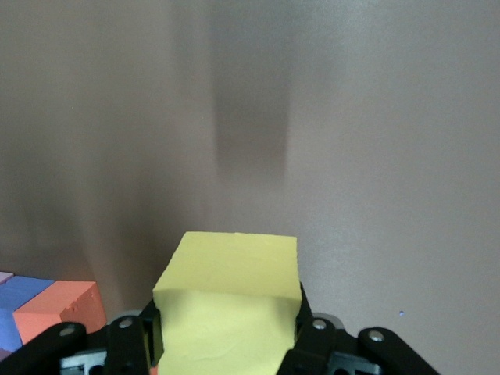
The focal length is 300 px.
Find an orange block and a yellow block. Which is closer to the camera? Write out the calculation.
Orange block: at (68, 301), depth: about 33.7 cm
Yellow block: at (228, 298), depth: about 12.2 cm
Comparison: 12.2 < 33.7
Answer: yellow block
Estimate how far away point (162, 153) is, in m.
0.310
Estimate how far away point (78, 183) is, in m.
0.338
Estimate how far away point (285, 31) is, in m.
0.260
